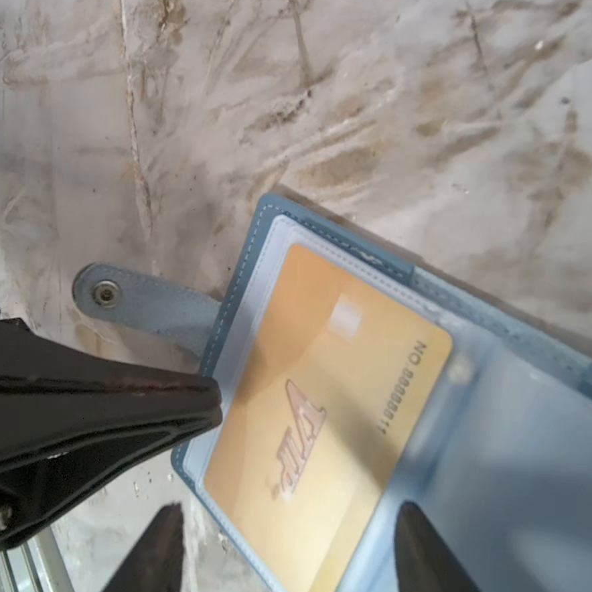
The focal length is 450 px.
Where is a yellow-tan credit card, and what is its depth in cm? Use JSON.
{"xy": [349, 357], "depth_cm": 12.0}
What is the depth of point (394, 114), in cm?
12.4
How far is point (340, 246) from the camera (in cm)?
12.8
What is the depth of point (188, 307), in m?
0.16
